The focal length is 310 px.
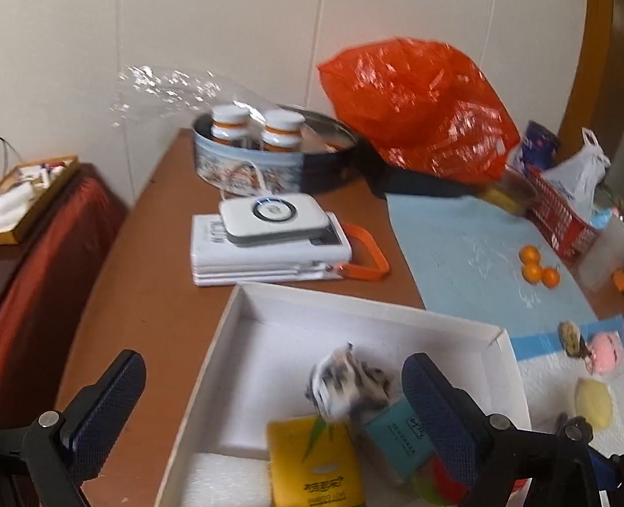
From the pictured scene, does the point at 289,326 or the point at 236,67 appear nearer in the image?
the point at 289,326

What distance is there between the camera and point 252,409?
0.198 m

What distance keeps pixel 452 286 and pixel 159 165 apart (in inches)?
18.10

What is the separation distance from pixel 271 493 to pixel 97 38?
2.462 feet

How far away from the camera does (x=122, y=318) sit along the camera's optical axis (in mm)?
227

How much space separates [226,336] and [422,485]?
175 millimetres

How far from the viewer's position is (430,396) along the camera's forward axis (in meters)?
0.087

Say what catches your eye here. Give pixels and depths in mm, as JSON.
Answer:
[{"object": "white cardboard box", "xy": [377, 308], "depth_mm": 247}, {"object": "teal pack", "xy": [400, 433], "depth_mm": 173}, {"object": "yellow tissue pack", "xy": [314, 474], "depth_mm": 146}, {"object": "black-and-white cloth", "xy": [344, 386], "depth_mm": 168}, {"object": "orange plastic bag", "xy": [422, 104], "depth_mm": 385}]

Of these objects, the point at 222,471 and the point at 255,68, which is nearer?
the point at 222,471

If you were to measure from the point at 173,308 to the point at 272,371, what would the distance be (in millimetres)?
104

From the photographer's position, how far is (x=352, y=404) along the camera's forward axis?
0.164m

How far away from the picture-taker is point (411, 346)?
10.31 inches

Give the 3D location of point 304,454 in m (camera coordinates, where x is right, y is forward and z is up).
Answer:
(-0.001, 0.154, -0.117)

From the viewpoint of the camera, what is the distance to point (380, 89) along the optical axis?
1.300 feet

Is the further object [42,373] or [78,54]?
[78,54]

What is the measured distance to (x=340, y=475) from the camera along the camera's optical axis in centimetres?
14.6

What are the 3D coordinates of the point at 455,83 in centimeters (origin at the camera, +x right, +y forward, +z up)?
(22.3, 37.8, 25.5)

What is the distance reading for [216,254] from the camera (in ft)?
0.842
